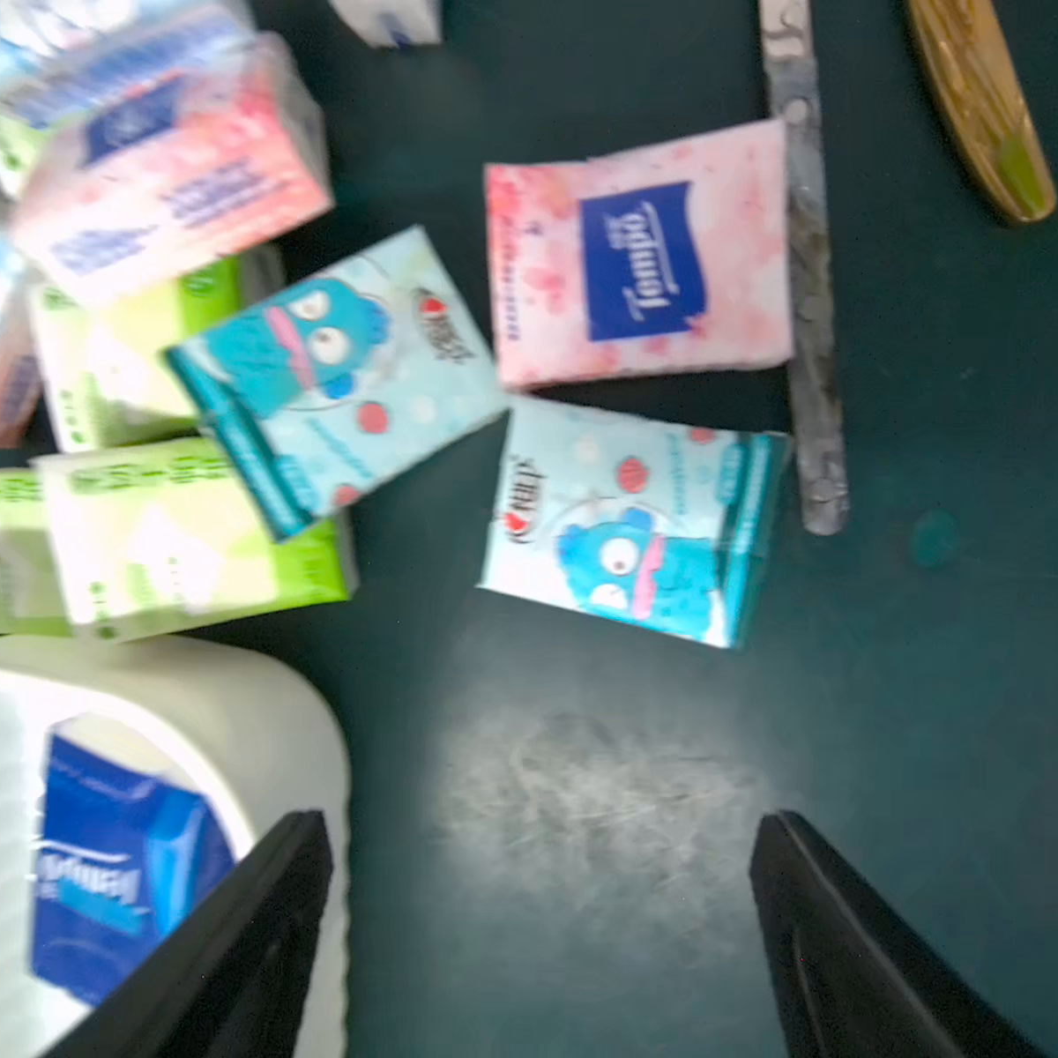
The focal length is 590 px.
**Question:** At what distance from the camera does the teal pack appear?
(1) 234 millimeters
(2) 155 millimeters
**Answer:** (2) 155 millimeters

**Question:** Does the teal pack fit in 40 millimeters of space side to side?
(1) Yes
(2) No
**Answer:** (2) No

